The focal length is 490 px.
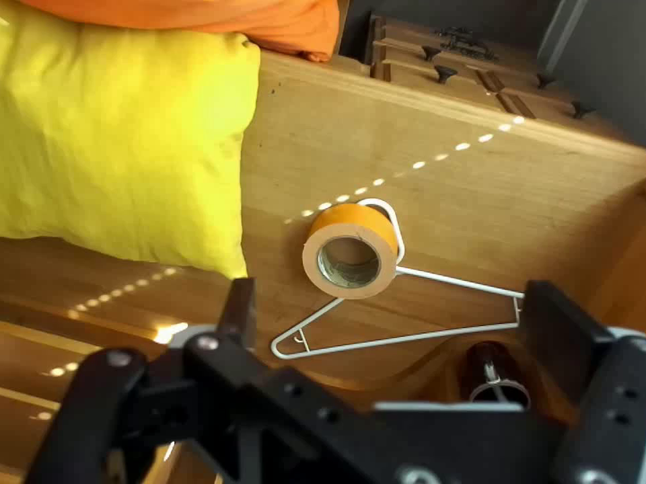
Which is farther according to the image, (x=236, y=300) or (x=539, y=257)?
(x=539, y=257)

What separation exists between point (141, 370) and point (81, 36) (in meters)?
0.48

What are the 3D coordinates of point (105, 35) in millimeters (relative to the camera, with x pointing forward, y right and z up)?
(469, -212, 202)

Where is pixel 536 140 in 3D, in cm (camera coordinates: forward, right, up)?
(57.7, 24.1, 11.6)

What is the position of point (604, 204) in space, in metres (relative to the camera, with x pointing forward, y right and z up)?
(0.612, 0.335, 0.045)

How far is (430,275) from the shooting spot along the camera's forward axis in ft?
2.24

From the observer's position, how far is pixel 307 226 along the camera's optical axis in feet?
2.17

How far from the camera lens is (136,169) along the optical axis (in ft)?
1.60

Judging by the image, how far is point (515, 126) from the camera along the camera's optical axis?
0.57 meters

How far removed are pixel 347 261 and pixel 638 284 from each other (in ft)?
1.09

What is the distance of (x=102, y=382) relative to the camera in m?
0.10

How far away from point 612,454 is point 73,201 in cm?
54.0

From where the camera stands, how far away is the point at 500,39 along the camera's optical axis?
1224 millimetres

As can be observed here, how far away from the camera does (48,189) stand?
51.1cm

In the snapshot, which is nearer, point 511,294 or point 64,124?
point 64,124

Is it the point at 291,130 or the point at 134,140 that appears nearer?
the point at 134,140

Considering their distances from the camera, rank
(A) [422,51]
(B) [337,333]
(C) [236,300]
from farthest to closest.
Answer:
(A) [422,51] > (B) [337,333] > (C) [236,300]

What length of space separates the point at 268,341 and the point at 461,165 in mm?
397

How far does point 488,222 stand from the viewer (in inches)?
25.07

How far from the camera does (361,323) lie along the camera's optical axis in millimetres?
741

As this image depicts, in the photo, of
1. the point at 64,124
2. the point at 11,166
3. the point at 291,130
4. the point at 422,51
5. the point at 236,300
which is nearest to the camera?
the point at 236,300

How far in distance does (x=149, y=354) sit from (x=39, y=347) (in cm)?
19.0

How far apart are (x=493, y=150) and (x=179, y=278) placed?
464 millimetres
